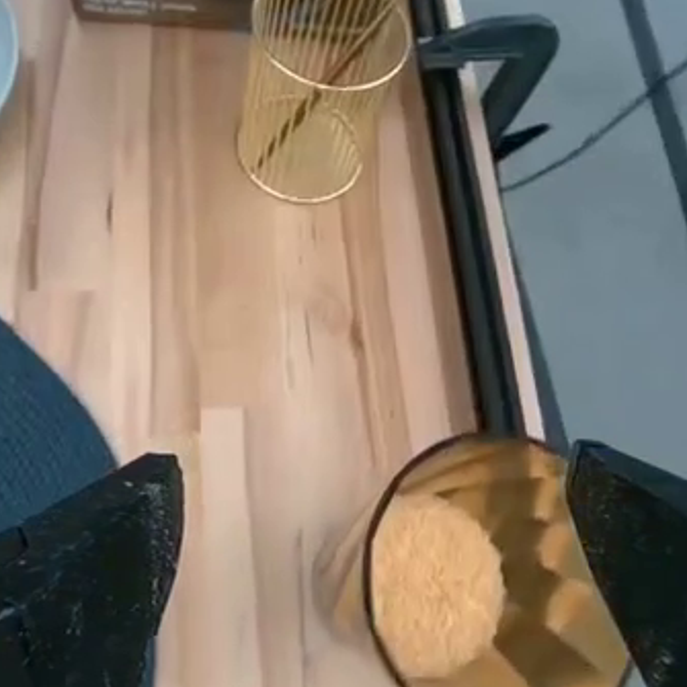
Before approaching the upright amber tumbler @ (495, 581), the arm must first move 6.0 centimeters right and 12.8 centimeters down.
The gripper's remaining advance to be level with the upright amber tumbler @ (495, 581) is 12.5 centimeters.
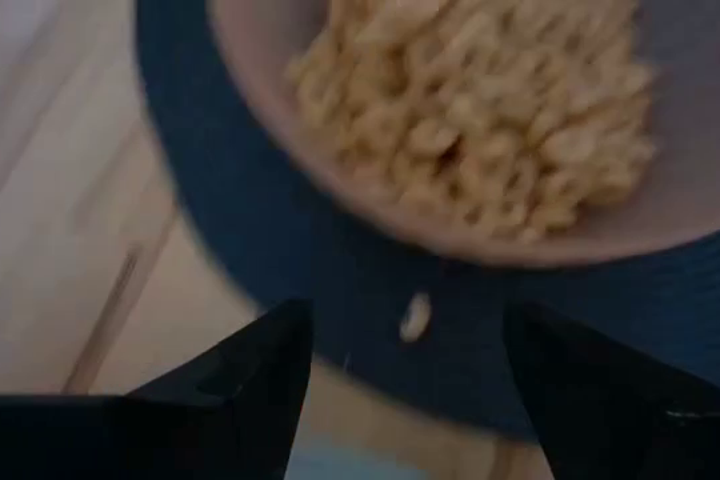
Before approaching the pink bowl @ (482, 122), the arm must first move 2.2 centimeters right and 4.5 centimeters up.
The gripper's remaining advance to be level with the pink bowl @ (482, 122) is 4.1 centimeters.
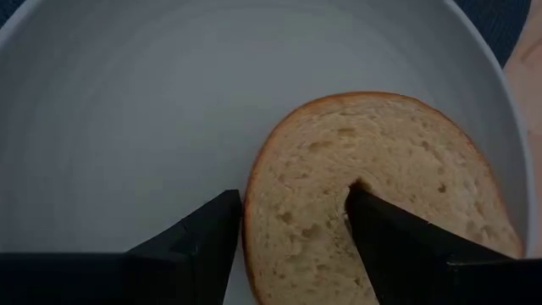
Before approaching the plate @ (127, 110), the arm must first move 6.8 centimeters left and 3.5 centimeters up.
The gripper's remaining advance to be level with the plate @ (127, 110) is 1.1 centimeters.
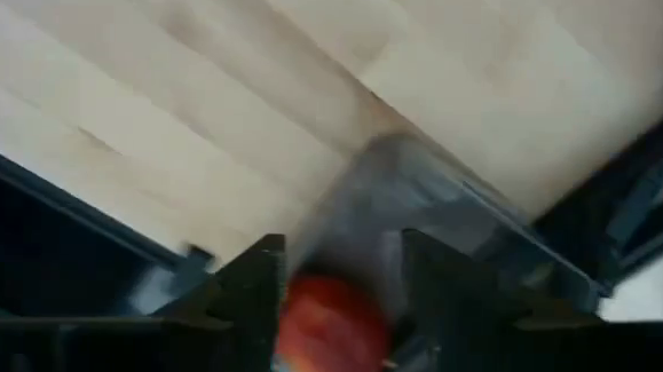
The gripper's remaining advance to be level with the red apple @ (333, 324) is 10.2 centimeters.
